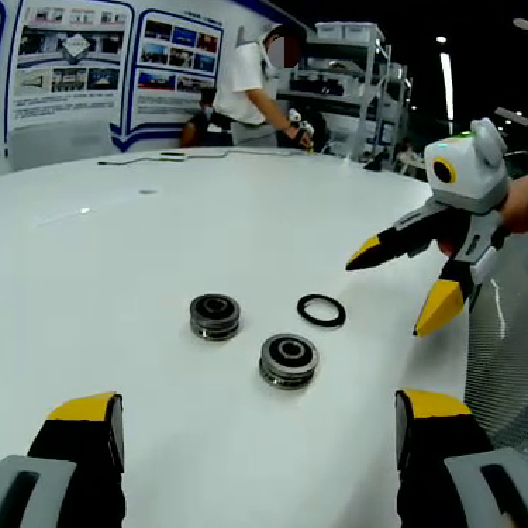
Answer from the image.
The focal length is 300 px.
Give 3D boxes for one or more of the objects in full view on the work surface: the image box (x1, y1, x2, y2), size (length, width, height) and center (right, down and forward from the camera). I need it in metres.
metal bearing: [259, 334, 318, 389], [0.038, 0.034, 0.021], [0.017, 0.071, 0.205] m

